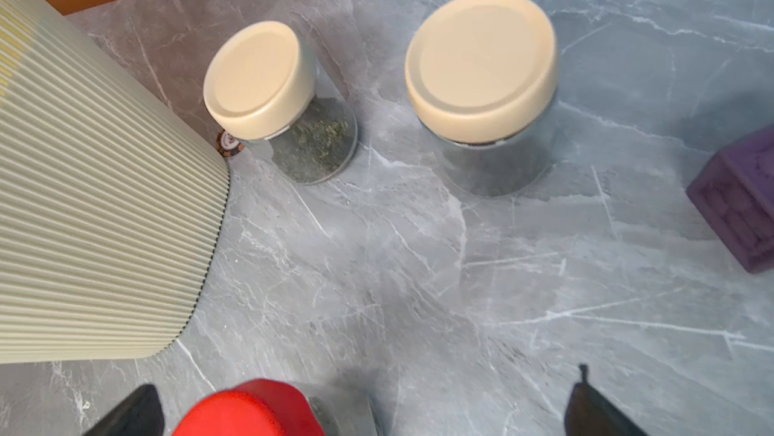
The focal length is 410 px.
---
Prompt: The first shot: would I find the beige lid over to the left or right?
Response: Left.

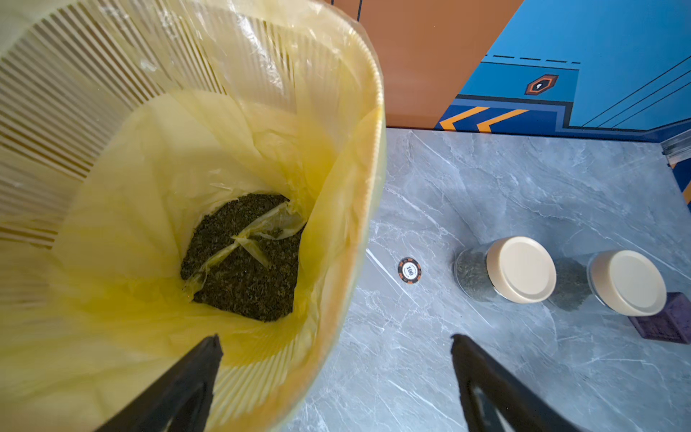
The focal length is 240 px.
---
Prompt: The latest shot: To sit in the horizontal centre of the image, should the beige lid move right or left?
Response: Left.

